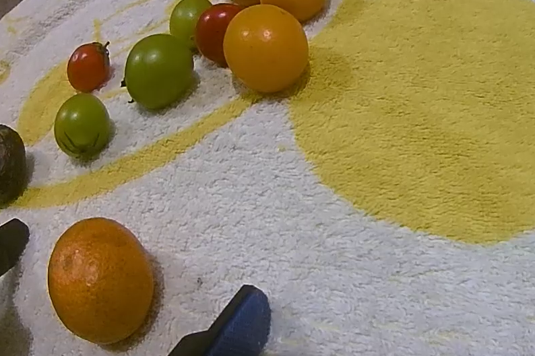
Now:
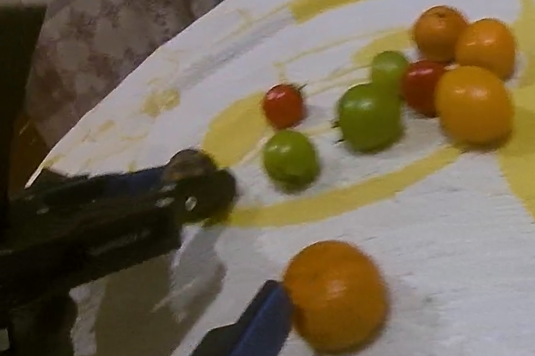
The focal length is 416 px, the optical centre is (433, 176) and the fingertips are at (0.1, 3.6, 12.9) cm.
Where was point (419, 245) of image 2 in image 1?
[196, 216]
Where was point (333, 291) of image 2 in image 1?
[89, 278]
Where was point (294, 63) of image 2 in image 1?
[112, 20]
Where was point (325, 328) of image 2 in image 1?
[88, 322]
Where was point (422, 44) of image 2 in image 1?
out of view
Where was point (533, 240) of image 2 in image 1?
[317, 204]
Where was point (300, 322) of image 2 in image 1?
[64, 316]
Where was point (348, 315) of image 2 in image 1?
[106, 306]
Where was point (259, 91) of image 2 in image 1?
[75, 53]
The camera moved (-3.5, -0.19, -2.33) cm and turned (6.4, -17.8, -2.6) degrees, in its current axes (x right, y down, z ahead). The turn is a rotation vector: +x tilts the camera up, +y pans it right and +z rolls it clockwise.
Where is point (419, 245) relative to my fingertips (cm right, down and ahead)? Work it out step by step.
Match in image 1: (196, 216)
Lens distortion: too large to triangulate
Depth by eye: about 16.3 cm
Right of the camera = (x - centre x) * depth / focal length = (419 - 433) * 16.3 / 416 = -0.5 cm
Down from the camera = (y - centre y) * depth / focal length = (245 - 176) * 16.3 / 416 = 2.7 cm
From the fingertips = (right, down, depth) - fingertips = (-0.5, 2.7, 16.3) - (0.1, 3.6, 12.9) = (-0.6, -0.9, 3.4) cm
Is that point where the fingertips would close? no
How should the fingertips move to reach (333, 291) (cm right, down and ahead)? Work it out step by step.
Match in image 1: (89, 278)
Lens distortion: too large to triangulate
Depth by eye: about 13.1 cm
Right of the camera: about -3.3 cm
Down from the camera: about 3.8 cm
From the fingertips = (right, down, depth) - fingertips = (-3.3, 3.8, 13.1) - (0.1, 3.6, 12.9) = (-3.4, 0.2, 0.2) cm
Is that point where the fingertips would close? maybe
